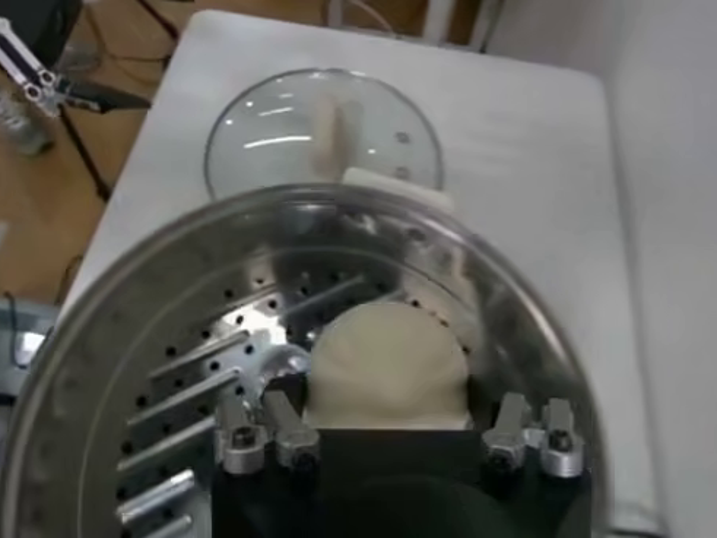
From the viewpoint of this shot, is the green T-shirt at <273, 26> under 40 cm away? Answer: I don't see any green T-shirt in this image.
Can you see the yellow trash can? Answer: no
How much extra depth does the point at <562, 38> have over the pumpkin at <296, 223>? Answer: I'd need a view that shows the pumpkin, and this one doesn't.
